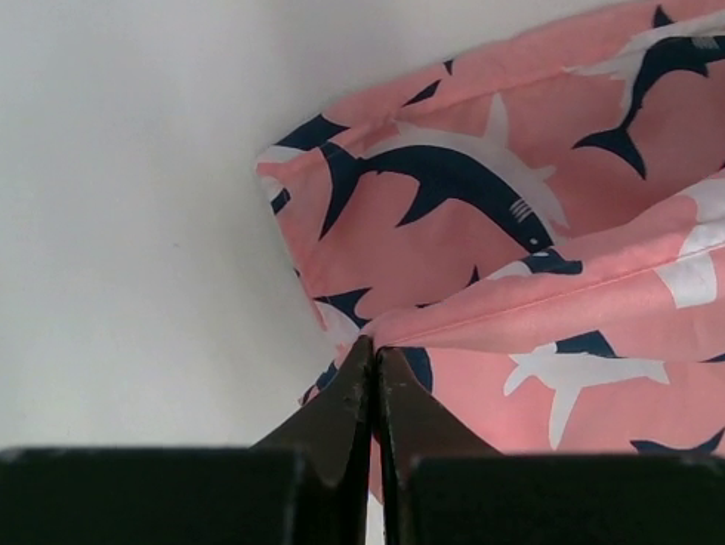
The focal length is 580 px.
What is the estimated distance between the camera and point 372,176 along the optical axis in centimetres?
34.8

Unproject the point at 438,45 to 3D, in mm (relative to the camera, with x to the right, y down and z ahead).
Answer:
(46, -136, 344)

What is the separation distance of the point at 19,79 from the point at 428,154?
254mm

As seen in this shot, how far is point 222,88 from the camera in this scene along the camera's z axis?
35.2 cm

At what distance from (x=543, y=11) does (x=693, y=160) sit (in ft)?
0.416

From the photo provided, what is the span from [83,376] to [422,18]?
12.08 inches

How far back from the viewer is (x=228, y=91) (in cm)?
35.2

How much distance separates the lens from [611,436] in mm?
336

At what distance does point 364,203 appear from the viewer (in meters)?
0.349

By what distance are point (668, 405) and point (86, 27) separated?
41.8cm

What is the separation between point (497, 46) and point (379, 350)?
269mm

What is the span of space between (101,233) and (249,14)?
0.532 ft

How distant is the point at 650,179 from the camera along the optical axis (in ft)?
1.118

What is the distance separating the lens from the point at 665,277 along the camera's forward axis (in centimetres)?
15.6

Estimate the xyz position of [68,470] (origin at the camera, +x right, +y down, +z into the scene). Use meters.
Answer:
(-0.017, 0.012, 0.034)

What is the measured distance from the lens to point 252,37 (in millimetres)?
349

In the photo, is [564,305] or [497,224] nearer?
[564,305]

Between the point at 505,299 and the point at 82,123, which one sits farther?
the point at 82,123

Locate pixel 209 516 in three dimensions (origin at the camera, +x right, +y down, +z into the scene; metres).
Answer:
(-0.009, 0.014, 0.032)

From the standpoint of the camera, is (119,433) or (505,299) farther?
(119,433)

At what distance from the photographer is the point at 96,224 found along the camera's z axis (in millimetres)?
364
